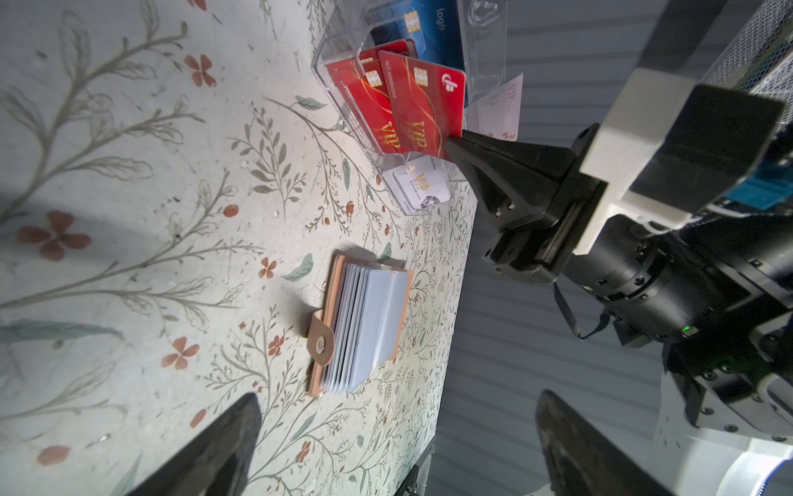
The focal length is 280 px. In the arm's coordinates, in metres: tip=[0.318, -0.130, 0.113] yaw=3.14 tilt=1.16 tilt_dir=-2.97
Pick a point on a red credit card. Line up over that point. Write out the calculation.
Red credit card: pixel (425, 87)
Going straight down, the gripper lands at: (200, 336)
Error right in the picture ≈ 0.111 m
Error up in the picture ≈ 0.113 m
Picture right, in the arm's axes = (cos(yaw), sin(yaw)) = (cos(3.14), sin(3.14)) = (-1.000, 0.002)
Picture up, in the arm's axes = (-sin(yaw), cos(yaw)) = (-0.002, -1.000)
Move = error right * picture right + error up * picture up = 0.111 * (-1.000, 0.002) + 0.113 * (-0.002, -1.000) = (-0.111, -0.113) m
Target = tip + move = (0.318, -0.130) + (-0.111, -0.113) = (0.207, -0.243) m
Distance to move = sqrt((-0.111)^2 + (-0.113)^2) = 0.158 m
Already lined up (within 0.02 m)? 0.158 >= 0.02, so no
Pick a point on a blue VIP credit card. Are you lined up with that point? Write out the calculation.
Blue VIP credit card: pixel (428, 19)
Going straight down, the gripper lands at: (200, 336)
Error right in the picture ≈ 0.125 m
Error up in the picture ≈ 0.151 m
Picture right, in the arm's axes = (cos(yaw), sin(yaw)) = (cos(3.14), sin(3.14)) = (-1.000, 0.002)
Picture up, in the arm's axes = (-sin(yaw), cos(yaw)) = (-0.002, -1.000)
Move = error right * picture right + error up * picture up = 0.125 * (-1.000, 0.002) + 0.151 * (-0.002, -1.000) = (-0.125, -0.151) m
Target = tip + move = (0.318, -0.130) + (-0.125, -0.151) = (0.193, -0.281) m
Distance to move = sqrt((-0.125)^2 + (-0.151)^2) = 0.196 m
Lined up (within 0.02 m)? 0.196 >= 0.02, so no
